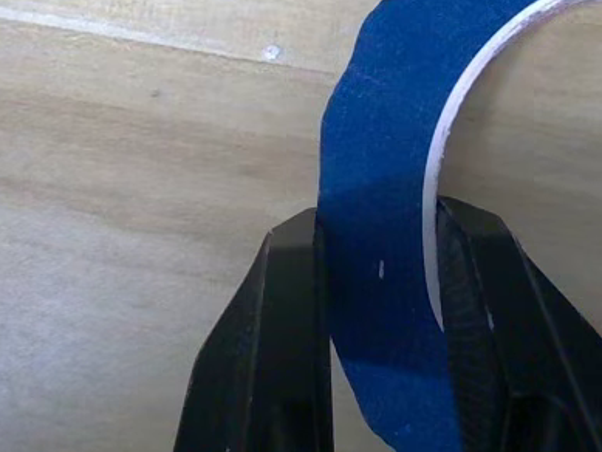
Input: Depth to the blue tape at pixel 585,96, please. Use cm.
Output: ~11.0 cm.
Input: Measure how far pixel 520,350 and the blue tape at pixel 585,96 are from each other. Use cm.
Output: ~6.5 cm.
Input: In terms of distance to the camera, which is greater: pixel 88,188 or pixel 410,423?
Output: Pixel 88,188.
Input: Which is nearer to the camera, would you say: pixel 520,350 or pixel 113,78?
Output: Pixel 520,350.
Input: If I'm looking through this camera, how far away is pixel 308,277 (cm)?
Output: ~7.8 cm.
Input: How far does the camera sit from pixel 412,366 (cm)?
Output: ~9.8 cm.
